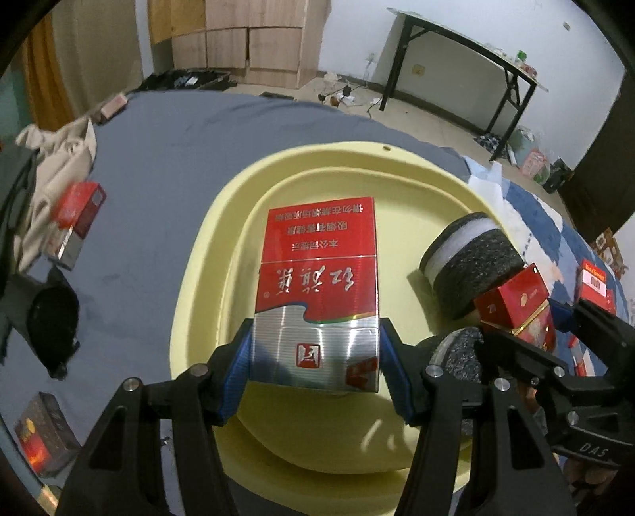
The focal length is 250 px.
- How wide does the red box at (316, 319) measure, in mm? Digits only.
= 53
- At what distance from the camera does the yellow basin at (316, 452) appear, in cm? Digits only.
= 11
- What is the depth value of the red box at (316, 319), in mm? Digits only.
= 99
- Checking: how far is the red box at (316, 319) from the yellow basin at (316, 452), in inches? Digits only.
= 3
